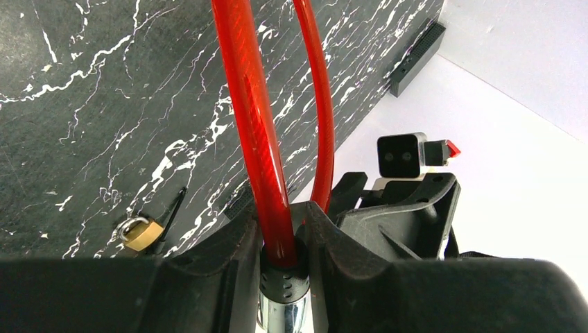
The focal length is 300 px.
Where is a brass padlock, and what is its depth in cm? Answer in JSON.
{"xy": [139, 230], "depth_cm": 32.2}
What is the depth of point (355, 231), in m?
0.163
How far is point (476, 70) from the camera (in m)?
0.728
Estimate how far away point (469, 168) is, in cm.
72.7
